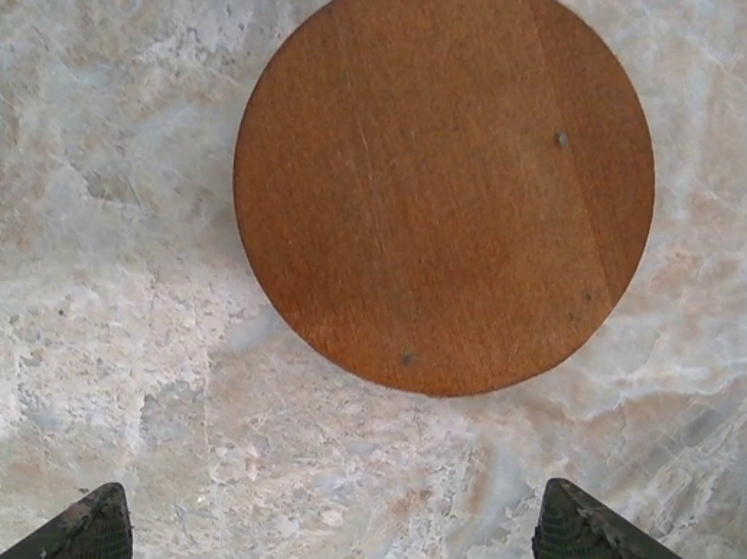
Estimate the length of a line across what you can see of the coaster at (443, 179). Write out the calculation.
True size: about 10.8 cm
Edges: (234, 182), (653, 182)
Size in the image = 653 - 234 = 419 px
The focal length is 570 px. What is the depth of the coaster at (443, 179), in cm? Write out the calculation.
Depth = focal length * true size / size in the image = 570 * 10.8 / 419 = 14.7 cm
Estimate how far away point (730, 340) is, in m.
0.158
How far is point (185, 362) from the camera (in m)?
0.157
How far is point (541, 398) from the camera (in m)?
0.158
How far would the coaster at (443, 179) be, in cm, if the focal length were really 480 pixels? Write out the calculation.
Depth = focal length * true size / size in the image = 480 * 10.8 / 419 = 12.4 cm
